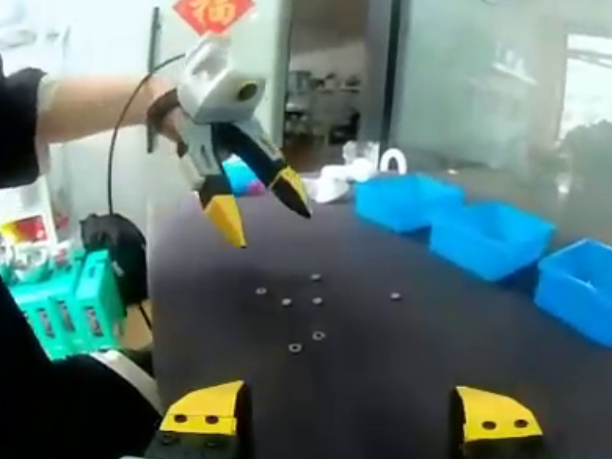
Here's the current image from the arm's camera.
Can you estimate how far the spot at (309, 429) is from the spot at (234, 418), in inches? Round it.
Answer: Approximately 5 in.
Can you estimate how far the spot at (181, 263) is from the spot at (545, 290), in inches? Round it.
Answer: Approximately 16 in.
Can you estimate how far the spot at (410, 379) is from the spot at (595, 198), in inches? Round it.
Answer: Approximately 22 in.
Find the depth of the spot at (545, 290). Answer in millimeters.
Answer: Approximately 274 mm.
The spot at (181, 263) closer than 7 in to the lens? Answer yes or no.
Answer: No.
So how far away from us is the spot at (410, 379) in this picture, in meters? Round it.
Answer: Approximately 0.21 m.
